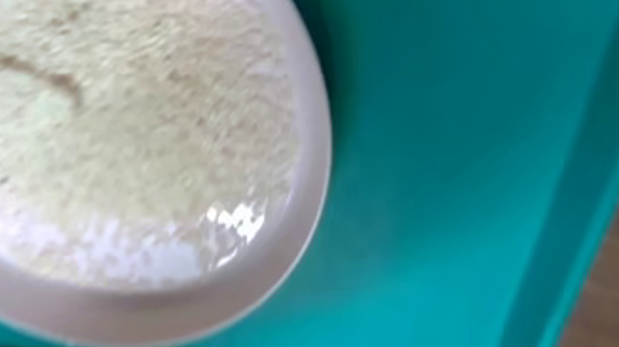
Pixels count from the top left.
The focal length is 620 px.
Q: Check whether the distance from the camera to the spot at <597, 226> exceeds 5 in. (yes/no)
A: yes
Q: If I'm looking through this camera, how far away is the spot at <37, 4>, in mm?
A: approximately 208 mm
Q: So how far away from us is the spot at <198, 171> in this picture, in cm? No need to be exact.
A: approximately 23 cm
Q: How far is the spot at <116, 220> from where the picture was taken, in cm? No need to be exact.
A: approximately 24 cm
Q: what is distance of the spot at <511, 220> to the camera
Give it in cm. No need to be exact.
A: approximately 23 cm
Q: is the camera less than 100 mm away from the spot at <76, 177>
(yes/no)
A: no
